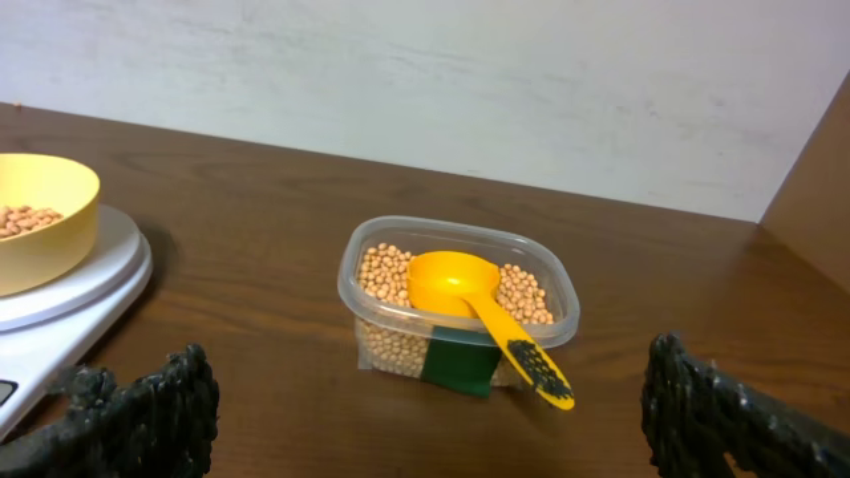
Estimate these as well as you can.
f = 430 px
Should the hand be moved left or right to match up with the scale @ [57, 316]? Reply in plain English.
Relative to the gripper, the scale @ [57, 316] is on the left.
left/right distance from the fingertips to the yellow scoop @ [453, 279]
Reply in plain English.
Centering the tool tip on the yellow scoop @ [453, 279] calls for a sideways translation of 2.2 centimetres to the right.
gripper pushed 10 centimetres where it points... still short of the yellow scoop @ [453, 279]?
yes
Tell me how far into the scene the scale @ [57, 316] sits, measured from the camera. Reply in plain English.
The scale @ [57, 316] appears at a camera distance of 26.8 centimetres.
